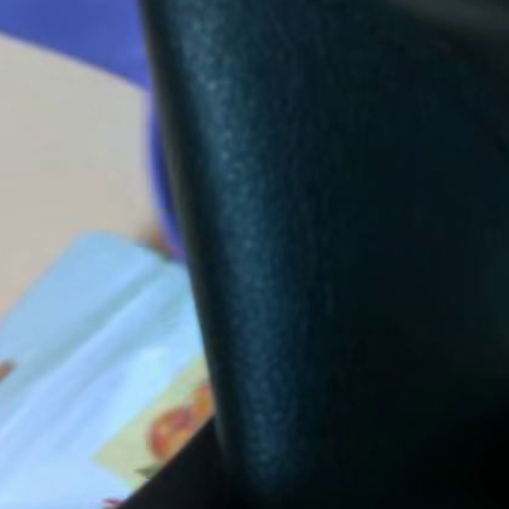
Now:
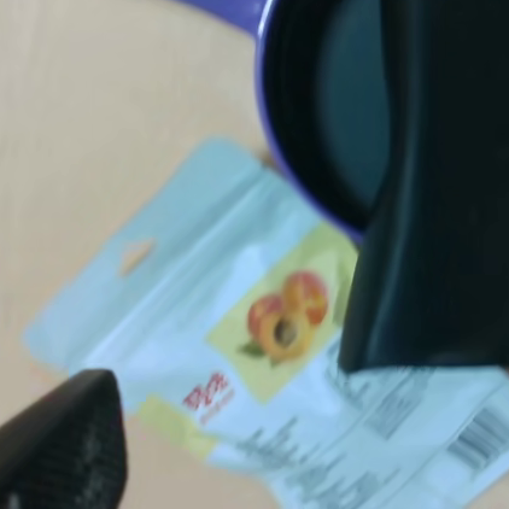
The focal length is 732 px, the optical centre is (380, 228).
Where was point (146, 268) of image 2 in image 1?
[4, 390]
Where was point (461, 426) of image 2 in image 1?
out of view
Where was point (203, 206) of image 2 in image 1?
[77, 316]
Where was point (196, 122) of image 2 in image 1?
[58, 188]
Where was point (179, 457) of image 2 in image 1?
out of view
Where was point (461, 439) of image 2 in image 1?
out of view
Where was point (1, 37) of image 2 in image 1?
out of view
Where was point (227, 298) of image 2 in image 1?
[120, 414]
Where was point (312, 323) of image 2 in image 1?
hidden
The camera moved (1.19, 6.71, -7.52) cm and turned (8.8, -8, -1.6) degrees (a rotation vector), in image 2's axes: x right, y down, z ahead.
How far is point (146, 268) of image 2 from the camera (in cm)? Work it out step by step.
Same point in image 1: (4, 390)
Lens distortion: small
With the camera's turn undone = (4, 390) rotated by (-8.8, 8, 1.6) degrees = (106, 490)
Parallax in y = 490 - 268 = 222 px
Pixels from centre = 490 - 228 = 262 px
Depth = (focal length * move down - pixels from centre * move ahead) / parallax = (732 * 6.71 - 262 * (-7.52)) / 222 = (4911.72 - (-1970.24)) / 222 = 6881.96 / 222 = 31.0 cm
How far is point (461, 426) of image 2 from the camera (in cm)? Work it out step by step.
Same point in image 1: out of view, so can't triangulate
Estimated depth: about 32.8 cm
